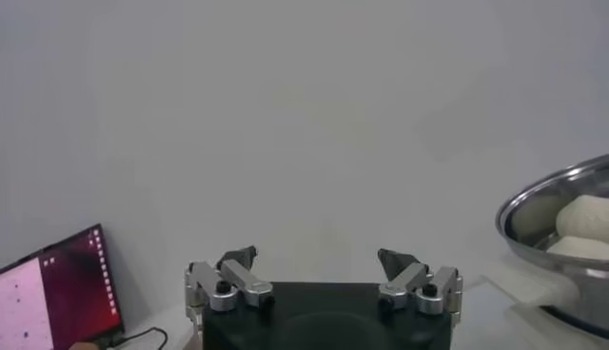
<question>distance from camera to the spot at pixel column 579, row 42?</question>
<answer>56 cm.</answer>
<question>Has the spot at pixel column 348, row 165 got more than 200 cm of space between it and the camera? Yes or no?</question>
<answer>No.</answer>
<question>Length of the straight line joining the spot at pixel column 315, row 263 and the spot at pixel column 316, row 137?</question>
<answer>27 cm.</answer>
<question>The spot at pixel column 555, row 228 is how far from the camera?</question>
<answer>42 cm.</answer>
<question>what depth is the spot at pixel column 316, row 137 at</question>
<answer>66 cm.</answer>
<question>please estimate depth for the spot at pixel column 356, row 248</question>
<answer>67 cm.</answer>
